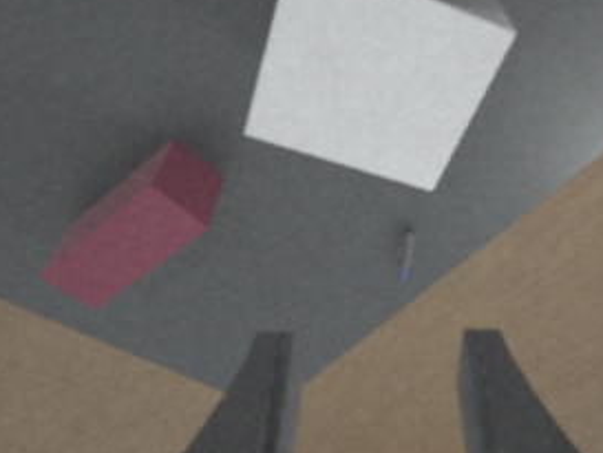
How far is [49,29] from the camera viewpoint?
0.315 m

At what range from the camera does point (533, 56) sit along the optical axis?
29.0 cm

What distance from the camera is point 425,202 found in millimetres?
360

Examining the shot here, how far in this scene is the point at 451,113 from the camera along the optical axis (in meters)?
0.230

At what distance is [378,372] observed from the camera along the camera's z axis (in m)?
1.760

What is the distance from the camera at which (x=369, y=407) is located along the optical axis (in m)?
1.890
